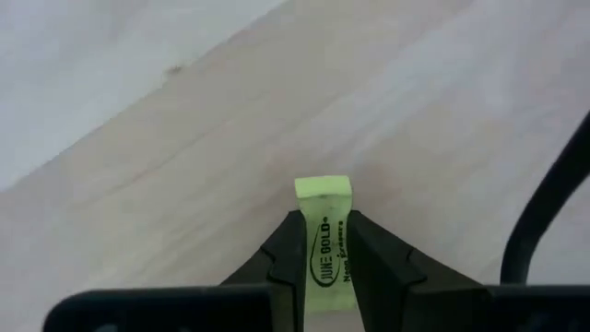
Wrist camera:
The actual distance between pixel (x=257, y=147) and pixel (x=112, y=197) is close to 0.06 metres.
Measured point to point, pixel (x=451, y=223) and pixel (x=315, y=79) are 0.08 metres apart.
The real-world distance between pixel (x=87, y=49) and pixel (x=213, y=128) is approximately 0.06 metres.
